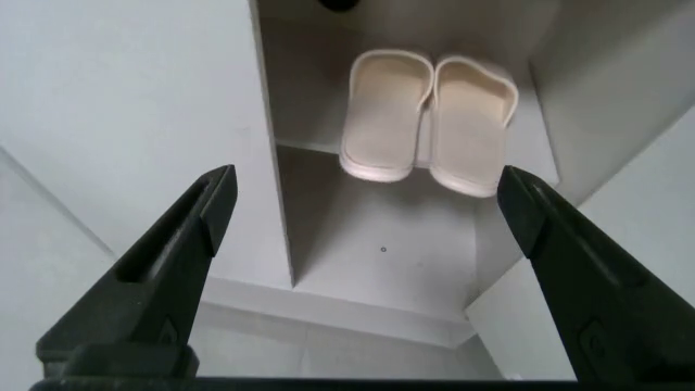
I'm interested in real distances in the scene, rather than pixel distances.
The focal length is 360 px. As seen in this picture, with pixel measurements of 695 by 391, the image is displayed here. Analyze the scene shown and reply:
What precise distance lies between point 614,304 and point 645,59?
26.6cm

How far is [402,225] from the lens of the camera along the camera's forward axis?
0.52 m

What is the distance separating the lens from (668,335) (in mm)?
64

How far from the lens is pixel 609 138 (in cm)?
27.1

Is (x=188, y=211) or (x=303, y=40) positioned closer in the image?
(x=188, y=211)

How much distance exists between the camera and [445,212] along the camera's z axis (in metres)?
0.53

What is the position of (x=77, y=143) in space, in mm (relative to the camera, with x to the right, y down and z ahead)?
(-217, -41, 285)

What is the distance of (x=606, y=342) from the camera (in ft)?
0.24

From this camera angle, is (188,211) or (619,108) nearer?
(188,211)

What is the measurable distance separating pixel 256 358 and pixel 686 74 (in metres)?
0.56

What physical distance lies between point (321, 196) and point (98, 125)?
320mm

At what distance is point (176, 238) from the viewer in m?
0.09

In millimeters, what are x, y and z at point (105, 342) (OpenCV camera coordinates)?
(-41, 25, 60)

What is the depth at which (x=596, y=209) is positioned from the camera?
0.27 metres

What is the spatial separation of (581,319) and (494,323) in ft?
1.21

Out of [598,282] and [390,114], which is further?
[390,114]

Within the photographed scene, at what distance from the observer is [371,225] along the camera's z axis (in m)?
0.52

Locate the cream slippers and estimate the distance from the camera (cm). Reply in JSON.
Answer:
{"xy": [391, 121], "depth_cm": 33.4}
